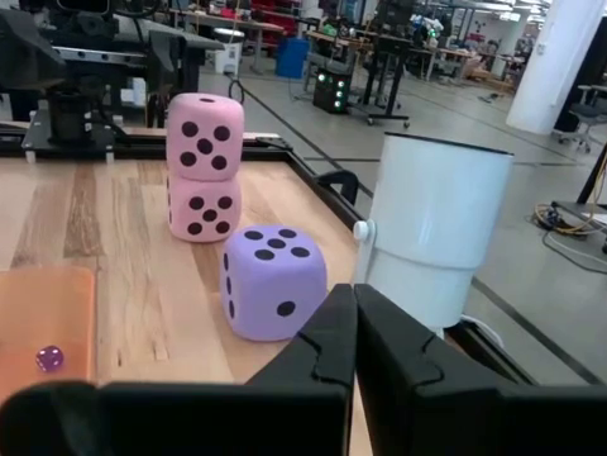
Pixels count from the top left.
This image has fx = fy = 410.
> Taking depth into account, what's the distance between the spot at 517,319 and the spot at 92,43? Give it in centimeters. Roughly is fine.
Roughly 201cm.
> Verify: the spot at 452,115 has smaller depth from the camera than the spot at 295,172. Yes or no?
No.
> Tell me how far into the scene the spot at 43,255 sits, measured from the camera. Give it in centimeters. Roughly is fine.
Roughly 43cm.
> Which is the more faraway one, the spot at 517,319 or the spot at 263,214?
The spot at 517,319.
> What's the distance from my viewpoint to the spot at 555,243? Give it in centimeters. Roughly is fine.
Roughly 269cm.
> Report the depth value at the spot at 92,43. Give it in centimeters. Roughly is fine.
Roughly 39cm.
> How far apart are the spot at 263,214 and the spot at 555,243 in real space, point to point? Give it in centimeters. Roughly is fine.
Roughly 273cm.
